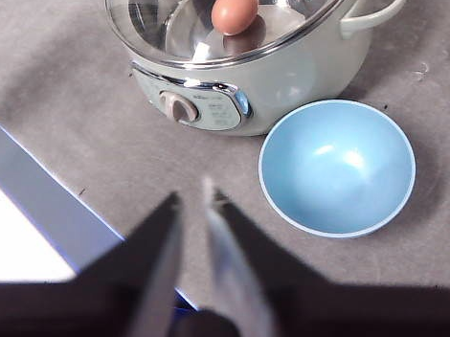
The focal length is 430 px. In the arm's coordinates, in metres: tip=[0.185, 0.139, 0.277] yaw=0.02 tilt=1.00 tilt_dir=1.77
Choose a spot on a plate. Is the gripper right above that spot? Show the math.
Plate: pixel (336, 167)
Going straight down, the gripper lands at: (284, 333)
Gap right in the picture ≈ 0.063 m
Gap up in the picture ≈ 0.132 m
Picture right, in the arm's axes = (cos(yaw), sin(yaw)) = (cos(0.02), sin(0.02)) = (1.000, 0.020)
Picture up, in the arm's axes = (-sin(yaw), cos(yaw)) = (-0.020, 1.000)
Move = gap right · picture right + gap up · picture up = 0.063 · (1.000, 0.020) + 0.132 · (-0.020, 1.000) = (0.060, 0.133) m
Goal = tip + move = (0.185, 0.139) + (0.060, 0.133) = (0.245, 0.272) m
Length of the move = √(0.060² + 0.133²) = 0.146 m
Lined up (within 0.02 m)? 0.146 ≥ 0.02, so no
